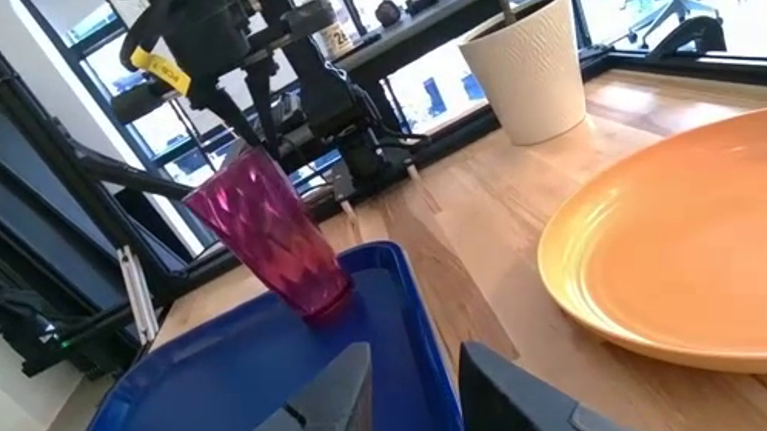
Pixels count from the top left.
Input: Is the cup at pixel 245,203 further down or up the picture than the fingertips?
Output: up
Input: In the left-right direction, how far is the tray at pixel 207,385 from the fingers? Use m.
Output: 0.173 metres to the left
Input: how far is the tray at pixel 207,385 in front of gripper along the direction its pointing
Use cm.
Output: roughly 33.4 centimetres
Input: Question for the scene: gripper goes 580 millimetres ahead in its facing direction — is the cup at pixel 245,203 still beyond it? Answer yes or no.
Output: no
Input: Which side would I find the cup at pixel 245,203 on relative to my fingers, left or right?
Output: left
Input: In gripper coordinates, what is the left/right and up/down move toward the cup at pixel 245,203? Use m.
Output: 0.114 metres to the left, then 0.033 metres down
